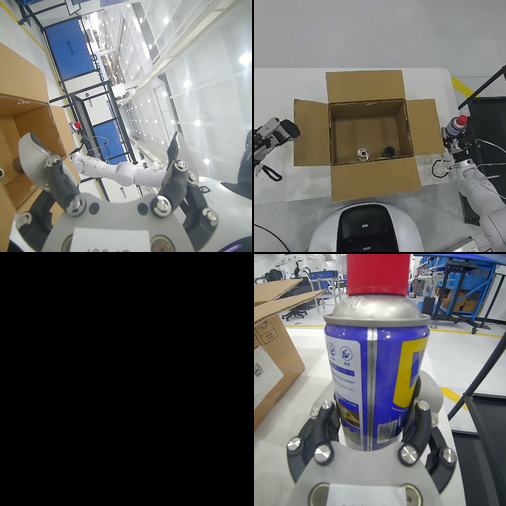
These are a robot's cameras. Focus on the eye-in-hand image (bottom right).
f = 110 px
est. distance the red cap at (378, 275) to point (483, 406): 0.61 m.
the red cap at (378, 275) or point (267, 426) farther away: Point (267, 426).
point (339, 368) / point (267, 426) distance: 0.23 m.
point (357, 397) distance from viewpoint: 0.07 m.
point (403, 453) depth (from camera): 0.06 m.
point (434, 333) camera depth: 1.96 m.
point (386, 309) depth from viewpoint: 0.05 m.
